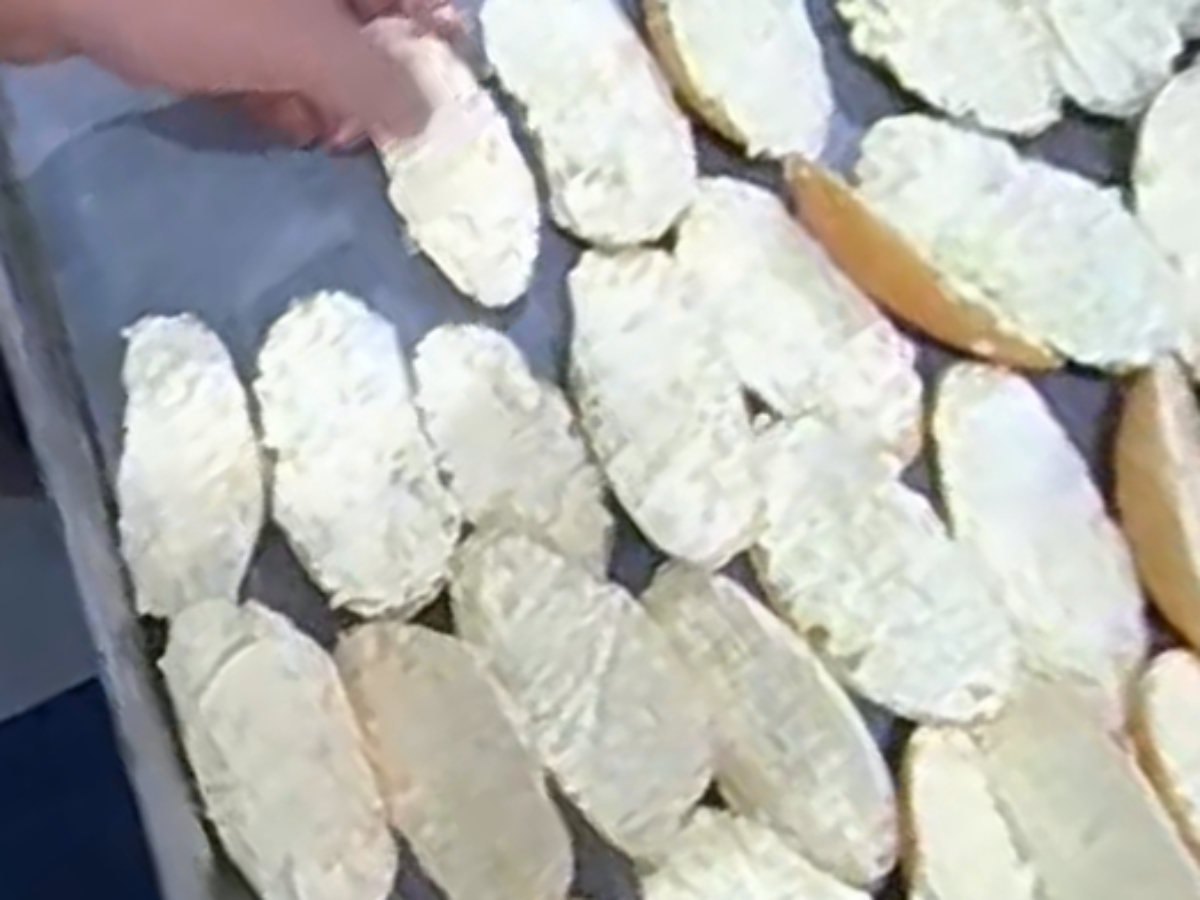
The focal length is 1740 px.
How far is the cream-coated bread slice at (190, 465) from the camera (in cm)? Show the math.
Endpoints: (178, 313), (178, 614)
Actual size: about 7.6 cm
Size in pixels = 614 - 313 = 301 px
Distance from the camera = focal length * actual size / size in pixels = 1740 * 7.6 / 301 = 43.9 cm
